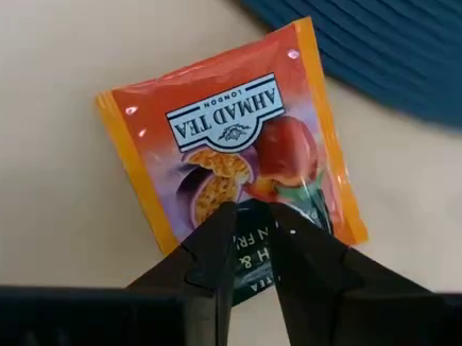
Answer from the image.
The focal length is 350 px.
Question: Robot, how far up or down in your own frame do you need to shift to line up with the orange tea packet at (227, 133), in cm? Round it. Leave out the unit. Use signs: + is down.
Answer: -3

